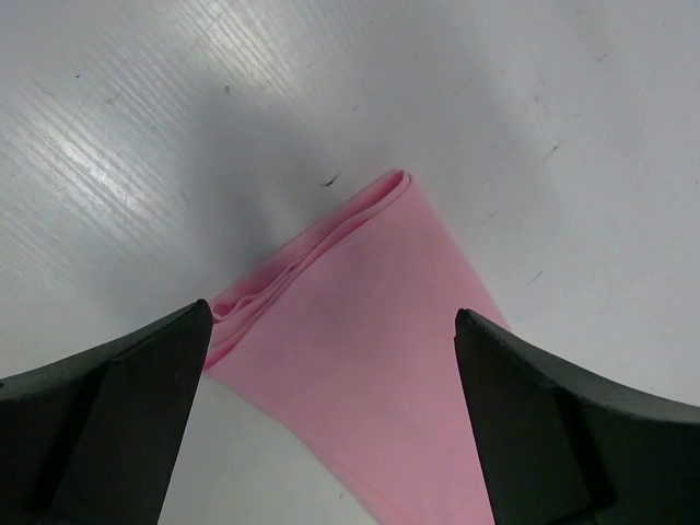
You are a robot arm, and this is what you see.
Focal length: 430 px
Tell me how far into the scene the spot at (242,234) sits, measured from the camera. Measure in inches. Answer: The camera is 9.2 in from the spot at (242,234).
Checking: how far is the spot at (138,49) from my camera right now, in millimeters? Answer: Maybe 191 mm.
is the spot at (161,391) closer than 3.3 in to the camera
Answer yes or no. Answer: No.
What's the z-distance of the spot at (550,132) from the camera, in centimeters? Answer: Estimated at 26.4 cm.
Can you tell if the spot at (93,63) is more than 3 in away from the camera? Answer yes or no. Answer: Yes.
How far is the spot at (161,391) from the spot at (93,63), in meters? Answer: Around 0.159 m.
